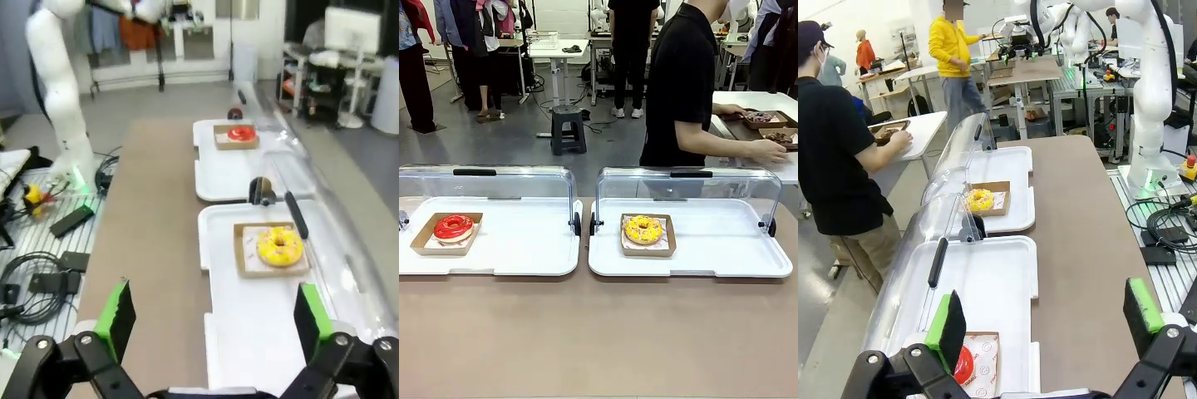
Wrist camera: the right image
What's the as-the-crow-flies distance from the yellow donut seen at <980, 198> to the point at <867, 39> (cm)? 440.6 cm
Let me know the depth of the point at <1187, 127>. I need it in cm. 197.8 cm
camera to the point at <1053, 382> longer than camera to the yellow donut seen at <980, 198>? (Y/N) N
distance camera the point at <867, 39>
I need it in cm. 391.5 cm
So which is further, the point at <808, 296> or the point at <798, 130>? The point at <808, 296>
distance camera the point at <1046, 265>
I need it in cm. 65.5 cm
Estimate the distance between the camera and the point at <1078, 212>. I need it in cm. 78.5 cm
How much is the distance from the point at <798, 130> to the point at <1078, 212> (cm)? 90.6 cm
